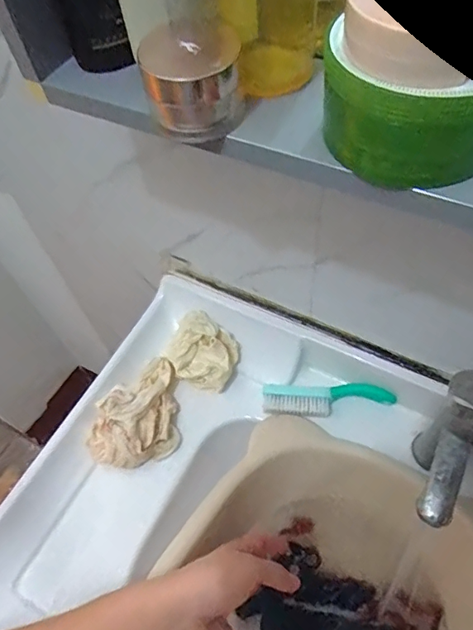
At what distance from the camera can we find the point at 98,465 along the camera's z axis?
0.57m

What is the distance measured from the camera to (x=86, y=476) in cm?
56.8

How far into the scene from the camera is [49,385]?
138.7 cm

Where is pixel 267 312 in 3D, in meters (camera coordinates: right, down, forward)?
(0.041, -0.004, 0.632)

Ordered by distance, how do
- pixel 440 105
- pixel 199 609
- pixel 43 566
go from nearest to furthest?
pixel 440 105, pixel 199 609, pixel 43 566

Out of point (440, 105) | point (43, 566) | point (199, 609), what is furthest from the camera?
point (43, 566)

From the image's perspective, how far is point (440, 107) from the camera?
22.0 centimetres

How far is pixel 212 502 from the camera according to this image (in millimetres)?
491

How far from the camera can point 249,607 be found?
0.51 meters

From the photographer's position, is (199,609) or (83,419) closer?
(199,609)

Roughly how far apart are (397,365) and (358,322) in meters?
0.07

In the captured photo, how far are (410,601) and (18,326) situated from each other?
1099 mm

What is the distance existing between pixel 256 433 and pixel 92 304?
33.18 inches

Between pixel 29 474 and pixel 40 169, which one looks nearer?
pixel 29 474

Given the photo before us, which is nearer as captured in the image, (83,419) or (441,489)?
(441,489)

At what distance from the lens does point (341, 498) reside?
0.59 metres

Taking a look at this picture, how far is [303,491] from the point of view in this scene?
1.917 ft

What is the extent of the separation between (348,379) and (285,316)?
0.370 ft

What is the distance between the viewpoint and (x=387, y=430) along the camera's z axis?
23.21 inches

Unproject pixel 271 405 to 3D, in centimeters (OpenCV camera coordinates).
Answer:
(4.3, 11.1, 58.7)

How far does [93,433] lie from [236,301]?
0.802ft

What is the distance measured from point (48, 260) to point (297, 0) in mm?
978

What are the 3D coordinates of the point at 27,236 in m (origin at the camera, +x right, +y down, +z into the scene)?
(-0.456, -0.171, 1.047)
